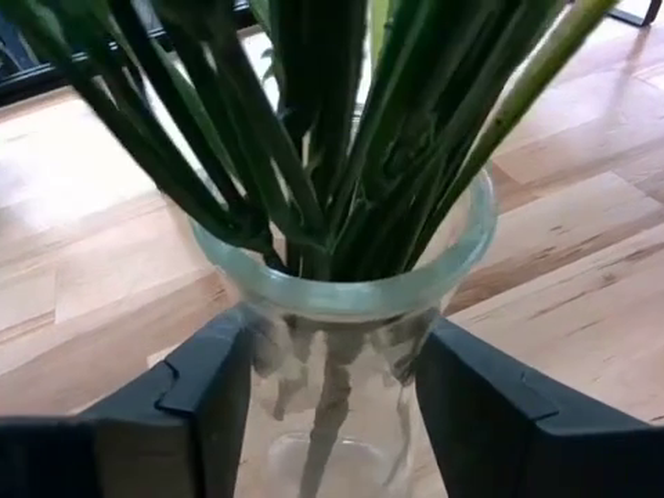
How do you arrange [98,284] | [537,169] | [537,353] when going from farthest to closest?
1. [537,169]
2. [98,284]
3. [537,353]

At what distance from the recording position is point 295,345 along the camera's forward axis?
0.083m

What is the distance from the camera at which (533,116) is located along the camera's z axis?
0.316m

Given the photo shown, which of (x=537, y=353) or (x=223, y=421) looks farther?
(x=537, y=353)

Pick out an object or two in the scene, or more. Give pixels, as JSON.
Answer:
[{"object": "clear glass vase", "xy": [338, 363]}]

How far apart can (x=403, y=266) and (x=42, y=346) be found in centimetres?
22.6

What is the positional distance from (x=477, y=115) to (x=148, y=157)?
4.7 centimetres

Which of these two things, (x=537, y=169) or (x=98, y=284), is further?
(x=537, y=169)

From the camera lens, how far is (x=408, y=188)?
0.230 ft

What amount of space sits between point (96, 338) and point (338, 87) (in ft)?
0.715

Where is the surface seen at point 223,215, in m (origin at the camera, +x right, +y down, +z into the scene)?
(-0.017, -0.005, 0.069)

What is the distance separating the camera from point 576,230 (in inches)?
9.61

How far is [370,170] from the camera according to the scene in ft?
0.224

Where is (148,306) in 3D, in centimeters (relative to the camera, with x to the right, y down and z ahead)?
(-10.0, 3.1, 23.7)

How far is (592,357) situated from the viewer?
7.76 inches

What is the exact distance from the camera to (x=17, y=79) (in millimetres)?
420

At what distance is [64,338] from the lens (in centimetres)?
22.8
